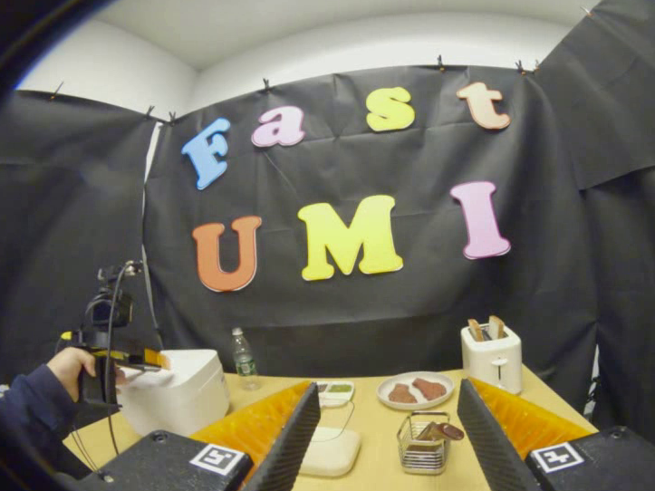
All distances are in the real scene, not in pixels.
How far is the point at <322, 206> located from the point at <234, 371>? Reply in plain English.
Straight line: 79.9 cm.

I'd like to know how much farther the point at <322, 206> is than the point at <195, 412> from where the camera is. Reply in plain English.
Around 60.5 cm, I think.

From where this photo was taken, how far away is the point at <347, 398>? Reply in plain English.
66.1 cm, roughly.

